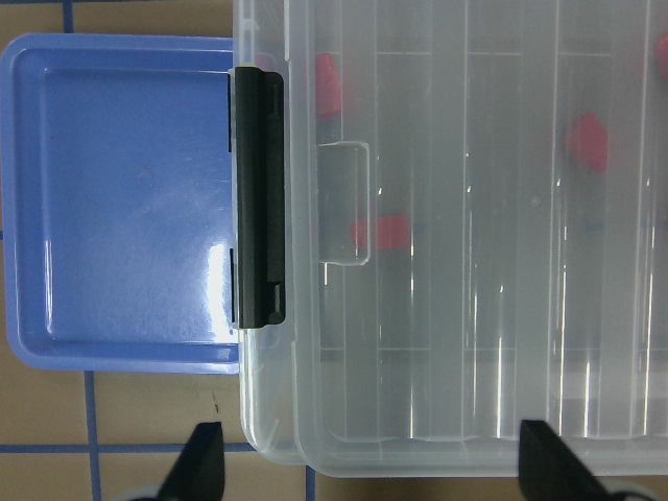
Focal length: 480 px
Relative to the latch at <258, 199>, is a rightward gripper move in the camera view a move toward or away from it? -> away from
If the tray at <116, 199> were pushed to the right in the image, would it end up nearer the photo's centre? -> yes
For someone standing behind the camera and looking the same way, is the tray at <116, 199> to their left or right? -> left
